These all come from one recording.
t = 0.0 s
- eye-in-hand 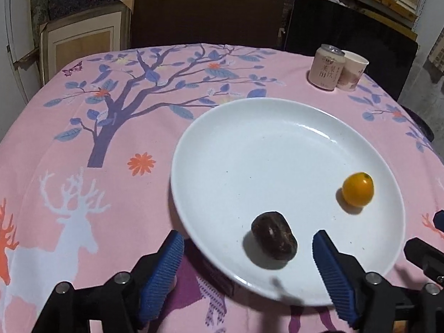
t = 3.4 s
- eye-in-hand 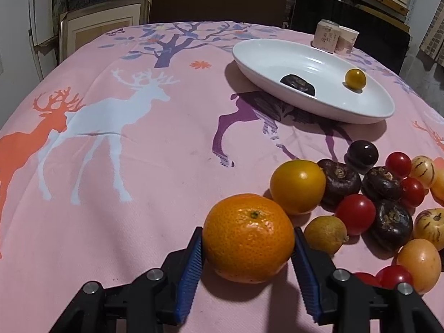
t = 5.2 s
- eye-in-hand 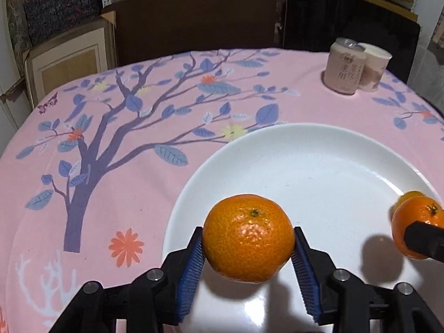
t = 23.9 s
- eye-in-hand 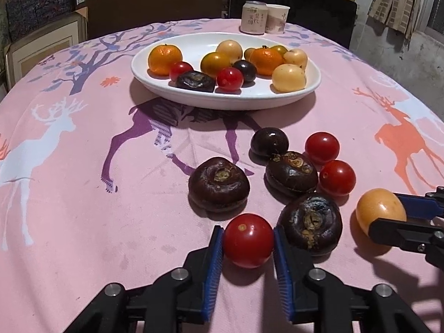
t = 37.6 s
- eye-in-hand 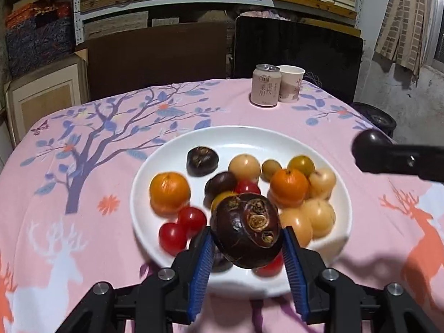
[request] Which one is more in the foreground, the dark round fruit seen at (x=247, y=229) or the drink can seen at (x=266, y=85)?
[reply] the dark round fruit
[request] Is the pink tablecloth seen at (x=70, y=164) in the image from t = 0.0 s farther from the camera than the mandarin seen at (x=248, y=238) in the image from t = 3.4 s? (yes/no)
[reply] yes
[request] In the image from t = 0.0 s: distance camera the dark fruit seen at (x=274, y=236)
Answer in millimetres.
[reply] 165 mm
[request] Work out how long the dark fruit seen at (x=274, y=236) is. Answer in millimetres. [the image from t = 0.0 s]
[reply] 44 mm
